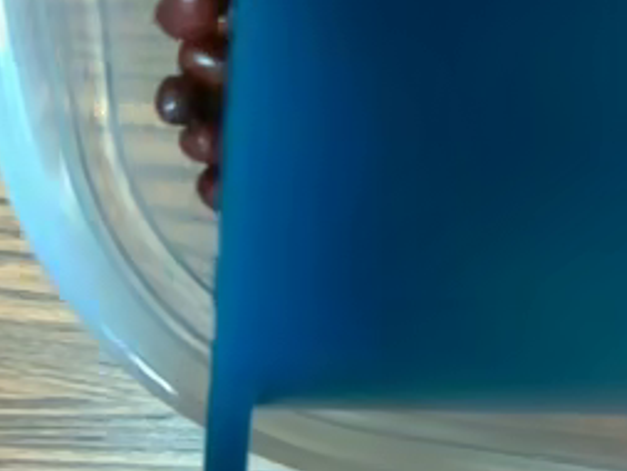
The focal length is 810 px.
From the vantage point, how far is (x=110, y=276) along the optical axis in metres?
0.16

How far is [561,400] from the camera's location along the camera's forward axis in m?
0.17

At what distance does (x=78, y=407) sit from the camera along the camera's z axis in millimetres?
179

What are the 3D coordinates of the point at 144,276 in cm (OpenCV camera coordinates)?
(-3.5, 0.8, 16.1)

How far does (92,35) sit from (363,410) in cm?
9.3

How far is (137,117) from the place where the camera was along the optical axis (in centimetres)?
14.6

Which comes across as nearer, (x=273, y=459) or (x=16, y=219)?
(x=16, y=219)

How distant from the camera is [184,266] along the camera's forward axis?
15.9 centimetres

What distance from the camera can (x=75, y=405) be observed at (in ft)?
0.59

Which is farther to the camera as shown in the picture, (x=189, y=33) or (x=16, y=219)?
(x=16, y=219)

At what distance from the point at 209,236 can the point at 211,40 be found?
40 mm

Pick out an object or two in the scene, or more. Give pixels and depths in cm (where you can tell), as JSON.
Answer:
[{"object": "tub", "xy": [45, 197], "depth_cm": 15.5}, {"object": "scoop", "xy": [615, 97]}]

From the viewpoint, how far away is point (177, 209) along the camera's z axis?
6.06 inches

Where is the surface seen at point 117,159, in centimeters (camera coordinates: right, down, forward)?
(-3.7, -1.4, 15.0)

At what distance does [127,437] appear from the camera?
0.594 feet

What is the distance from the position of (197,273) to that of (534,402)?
72 millimetres

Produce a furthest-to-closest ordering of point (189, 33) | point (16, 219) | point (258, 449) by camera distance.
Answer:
point (258, 449)
point (16, 219)
point (189, 33)

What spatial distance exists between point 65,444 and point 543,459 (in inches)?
4.21
